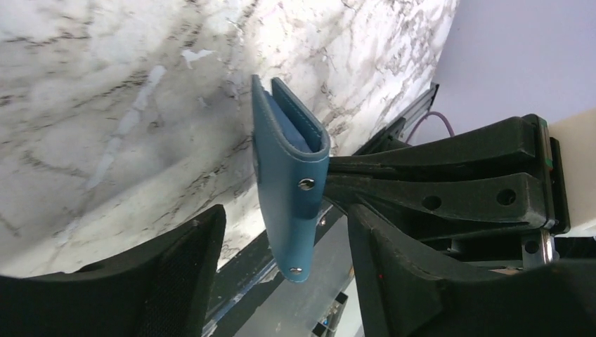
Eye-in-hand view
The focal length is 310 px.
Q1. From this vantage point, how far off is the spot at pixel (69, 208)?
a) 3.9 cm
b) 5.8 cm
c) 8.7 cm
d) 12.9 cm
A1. d

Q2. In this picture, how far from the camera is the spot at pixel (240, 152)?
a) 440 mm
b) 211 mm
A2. b

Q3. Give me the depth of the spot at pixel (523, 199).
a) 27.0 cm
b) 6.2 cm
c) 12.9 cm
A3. c

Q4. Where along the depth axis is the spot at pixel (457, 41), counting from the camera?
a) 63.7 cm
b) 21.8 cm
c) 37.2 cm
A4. a

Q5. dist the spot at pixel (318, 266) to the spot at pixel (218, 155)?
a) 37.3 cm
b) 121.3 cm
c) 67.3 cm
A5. a

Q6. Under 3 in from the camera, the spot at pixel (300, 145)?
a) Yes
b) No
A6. b

